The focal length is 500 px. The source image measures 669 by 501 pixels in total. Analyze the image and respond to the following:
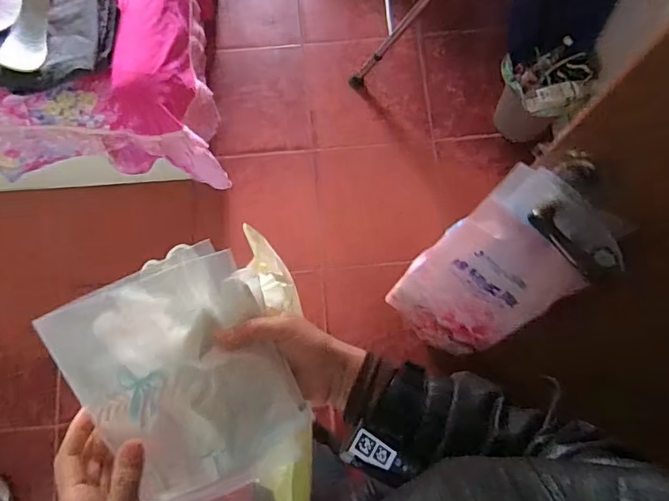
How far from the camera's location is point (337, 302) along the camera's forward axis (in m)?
1.505

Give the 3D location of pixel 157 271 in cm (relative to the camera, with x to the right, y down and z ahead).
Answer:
(-15.6, 1.9, 43.5)

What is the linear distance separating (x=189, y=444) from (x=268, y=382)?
0.283 ft

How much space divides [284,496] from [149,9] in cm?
110.1

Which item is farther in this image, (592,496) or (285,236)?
(285,236)

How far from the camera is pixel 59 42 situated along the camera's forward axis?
40.63 inches

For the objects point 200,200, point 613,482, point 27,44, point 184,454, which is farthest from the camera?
point 200,200

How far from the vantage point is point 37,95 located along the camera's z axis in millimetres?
1073

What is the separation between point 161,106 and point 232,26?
65.0 centimetres

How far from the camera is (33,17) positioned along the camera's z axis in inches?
41.10

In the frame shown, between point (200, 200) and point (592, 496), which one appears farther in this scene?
point (200, 200)

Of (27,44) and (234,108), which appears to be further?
(234,108)

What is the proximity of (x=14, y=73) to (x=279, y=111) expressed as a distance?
0.742 metres

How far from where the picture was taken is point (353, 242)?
1.559 m

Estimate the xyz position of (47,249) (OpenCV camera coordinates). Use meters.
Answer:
(-0.914, -0.003, 1.573)

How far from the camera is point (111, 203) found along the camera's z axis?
62.02 inches

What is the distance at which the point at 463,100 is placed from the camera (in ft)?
5.333

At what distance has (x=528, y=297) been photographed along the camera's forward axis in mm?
633

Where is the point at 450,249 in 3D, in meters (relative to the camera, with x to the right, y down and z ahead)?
(0.153, -0.001, 0.657)

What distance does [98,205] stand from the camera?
1573 millimetres

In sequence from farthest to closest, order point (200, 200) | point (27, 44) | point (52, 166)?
1. point (200, 200)
2. point (52, 166)
3. point (27, 44)

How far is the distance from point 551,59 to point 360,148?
586 mm

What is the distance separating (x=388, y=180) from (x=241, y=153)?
0.470 m
